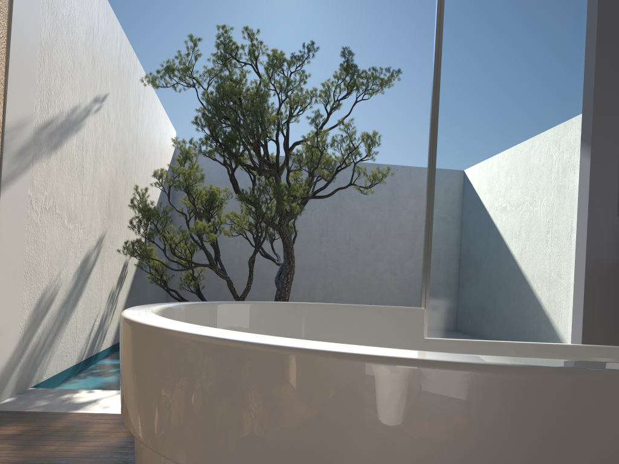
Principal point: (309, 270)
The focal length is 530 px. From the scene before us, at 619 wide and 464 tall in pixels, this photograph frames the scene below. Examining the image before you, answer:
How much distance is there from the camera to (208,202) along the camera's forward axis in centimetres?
625

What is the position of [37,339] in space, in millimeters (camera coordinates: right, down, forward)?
(-1719, 433, 3382)

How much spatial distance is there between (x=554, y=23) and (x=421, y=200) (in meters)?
5.97

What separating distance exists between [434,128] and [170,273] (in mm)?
6369

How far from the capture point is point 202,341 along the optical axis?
1.66 feet

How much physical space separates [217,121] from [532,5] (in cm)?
267

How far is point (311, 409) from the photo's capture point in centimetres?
45

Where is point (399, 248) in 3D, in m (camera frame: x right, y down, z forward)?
(1.51, -0.38, 9.01)

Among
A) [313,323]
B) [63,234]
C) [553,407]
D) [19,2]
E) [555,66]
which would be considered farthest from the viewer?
[63,234]

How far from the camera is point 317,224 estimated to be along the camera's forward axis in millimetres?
8864

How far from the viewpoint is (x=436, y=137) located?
3017 mm

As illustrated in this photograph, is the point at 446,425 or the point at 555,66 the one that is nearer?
the point at 446,425

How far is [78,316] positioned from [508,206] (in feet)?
10.6

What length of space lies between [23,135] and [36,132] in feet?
0.67

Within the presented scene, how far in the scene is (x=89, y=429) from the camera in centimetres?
252

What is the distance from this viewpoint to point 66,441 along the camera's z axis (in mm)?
2322

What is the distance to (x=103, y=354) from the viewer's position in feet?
16.3

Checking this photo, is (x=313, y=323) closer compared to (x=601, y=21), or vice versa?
(x=313, y=323)

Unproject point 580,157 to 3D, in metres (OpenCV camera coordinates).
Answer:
(1.57, -0.65, 3.10)

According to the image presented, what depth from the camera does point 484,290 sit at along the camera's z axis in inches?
120

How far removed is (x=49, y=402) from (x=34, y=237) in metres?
1.00

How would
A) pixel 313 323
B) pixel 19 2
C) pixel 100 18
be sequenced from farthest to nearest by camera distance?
pixel 100 18 → pixel 19 2 → pixel 313 323

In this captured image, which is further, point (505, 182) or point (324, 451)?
point (505, 182)
